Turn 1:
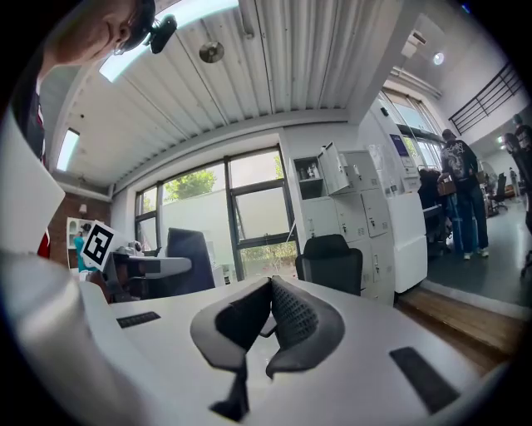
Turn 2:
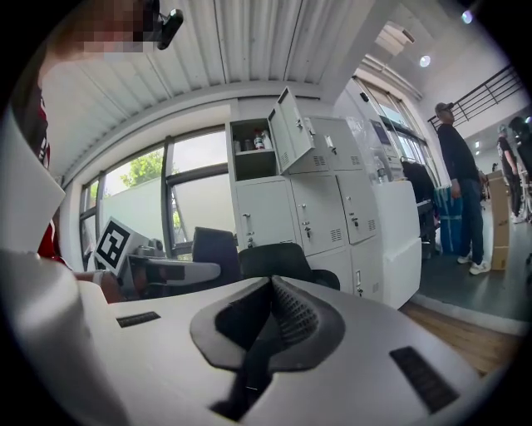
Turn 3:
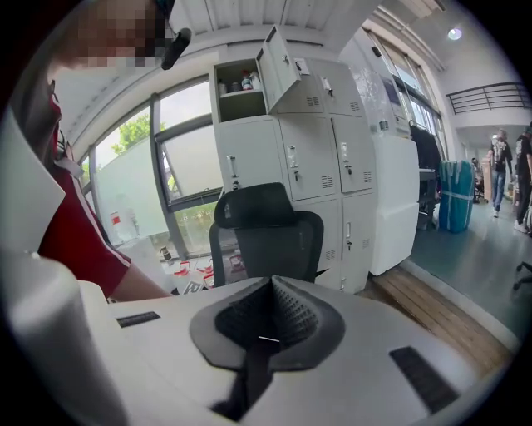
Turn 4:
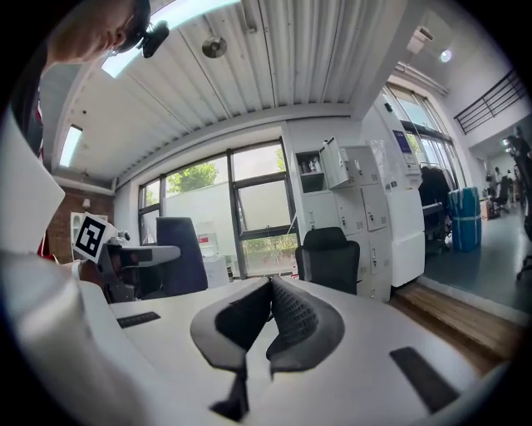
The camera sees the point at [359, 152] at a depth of 1.12 m.
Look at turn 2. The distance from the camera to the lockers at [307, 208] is 0.67 m.
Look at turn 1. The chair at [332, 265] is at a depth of 0.91 m.
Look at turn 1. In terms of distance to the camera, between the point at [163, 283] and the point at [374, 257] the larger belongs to the point at [374, 257].
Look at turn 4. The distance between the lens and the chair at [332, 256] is 0.96 m.
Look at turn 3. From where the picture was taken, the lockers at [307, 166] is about 0.61 m away.
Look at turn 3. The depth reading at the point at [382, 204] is 0.68 m.
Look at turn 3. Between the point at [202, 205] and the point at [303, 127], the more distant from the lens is the point at [202, 205].
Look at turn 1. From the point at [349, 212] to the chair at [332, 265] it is 0.52 m.
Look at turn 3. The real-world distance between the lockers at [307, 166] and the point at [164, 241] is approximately 1.83 m.
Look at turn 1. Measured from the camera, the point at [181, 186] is 2.24 m away.
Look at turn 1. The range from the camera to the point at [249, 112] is 1.65 m.
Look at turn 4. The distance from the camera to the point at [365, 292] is 1.01 m.
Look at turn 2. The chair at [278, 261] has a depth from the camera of 0.49 m.
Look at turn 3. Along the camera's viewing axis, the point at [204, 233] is 1.44 m out.
